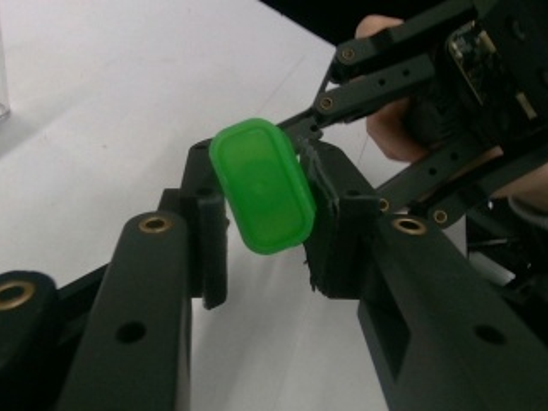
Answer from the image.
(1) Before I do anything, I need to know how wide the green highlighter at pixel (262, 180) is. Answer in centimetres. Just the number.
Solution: 1.8
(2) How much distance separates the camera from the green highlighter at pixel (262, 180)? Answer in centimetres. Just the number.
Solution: 8.6
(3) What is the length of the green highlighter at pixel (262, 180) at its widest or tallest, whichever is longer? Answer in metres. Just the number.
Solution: 0.030
